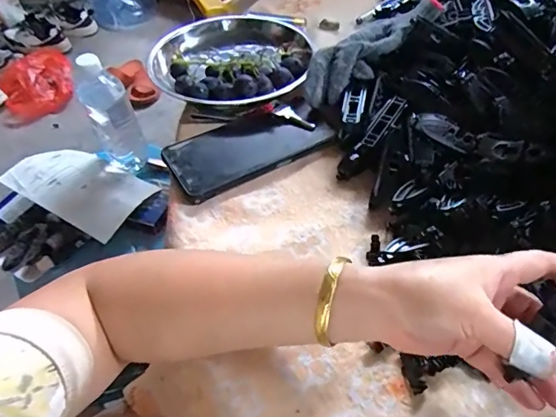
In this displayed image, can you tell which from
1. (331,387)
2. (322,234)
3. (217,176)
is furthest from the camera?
(217,176)

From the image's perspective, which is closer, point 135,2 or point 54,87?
point 54,87

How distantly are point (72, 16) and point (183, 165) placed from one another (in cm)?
218.3

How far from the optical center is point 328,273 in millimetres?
284

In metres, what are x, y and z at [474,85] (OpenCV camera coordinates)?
(0.166, -0.104, 0.387)

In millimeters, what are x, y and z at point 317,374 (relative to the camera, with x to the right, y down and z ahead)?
(28, 115, 327)

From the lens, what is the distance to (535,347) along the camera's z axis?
0.250 m

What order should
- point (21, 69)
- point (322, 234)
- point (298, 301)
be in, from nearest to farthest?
1. point (298, 301)
2. point (322, 234)
3. point (21, 69)

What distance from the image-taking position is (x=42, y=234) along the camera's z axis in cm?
73.0

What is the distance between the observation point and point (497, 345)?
25.1 centimetres

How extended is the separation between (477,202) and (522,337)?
0.438 feet

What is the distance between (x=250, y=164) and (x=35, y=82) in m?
1.754

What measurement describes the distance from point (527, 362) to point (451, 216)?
14.0 cm

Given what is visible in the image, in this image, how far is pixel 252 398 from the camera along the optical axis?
320 mm

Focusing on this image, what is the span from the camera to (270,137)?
1.571 feet

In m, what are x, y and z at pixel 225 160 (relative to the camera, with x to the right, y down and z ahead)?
(-0.049, -0.045, 0.449)

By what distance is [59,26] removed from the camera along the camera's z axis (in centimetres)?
222.6

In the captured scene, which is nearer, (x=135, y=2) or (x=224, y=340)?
(x=224, y=340)

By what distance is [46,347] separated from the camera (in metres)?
0.281

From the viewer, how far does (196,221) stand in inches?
16.55

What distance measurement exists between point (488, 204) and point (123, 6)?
236.2cm

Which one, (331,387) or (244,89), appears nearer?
(331,387)

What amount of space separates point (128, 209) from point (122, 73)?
1374 millimetres
